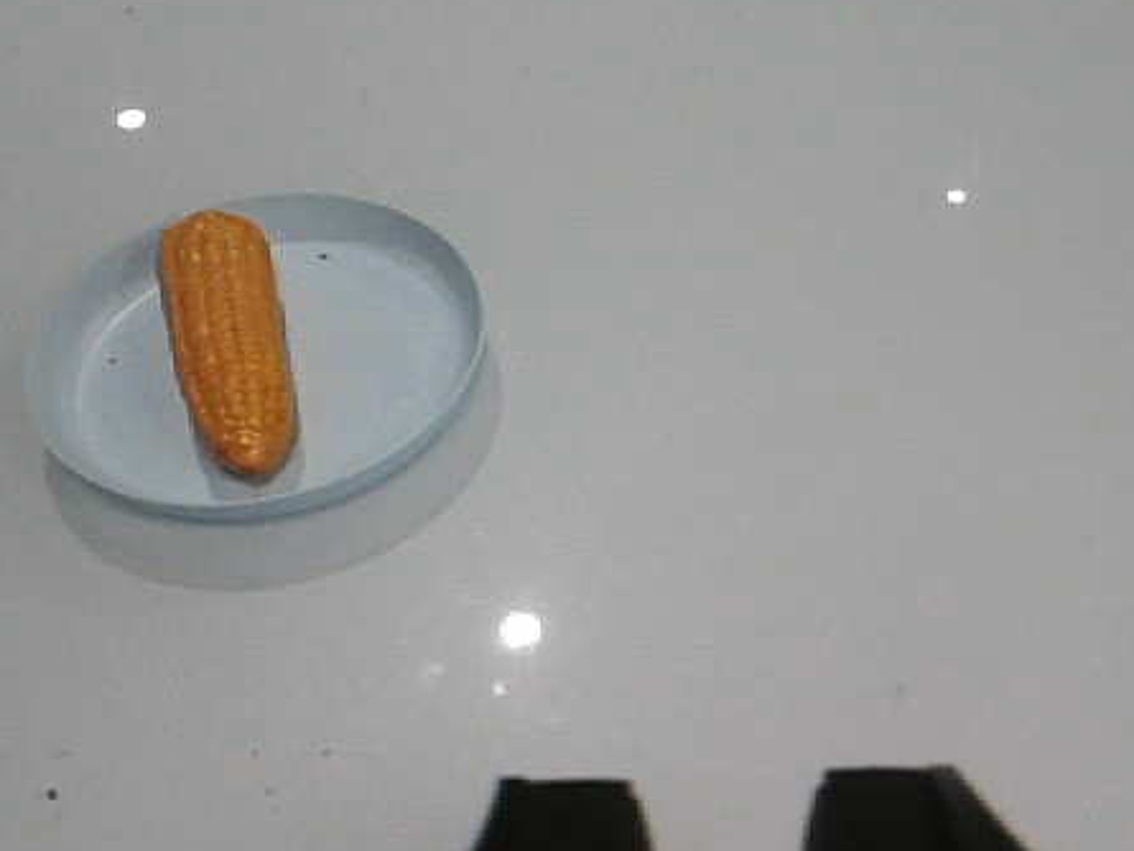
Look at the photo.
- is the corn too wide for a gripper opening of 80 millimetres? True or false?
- False.
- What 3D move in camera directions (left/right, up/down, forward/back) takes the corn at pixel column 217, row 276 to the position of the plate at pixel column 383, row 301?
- 52 millimetres right, 0 millimetres down, 53 millimetres forward.
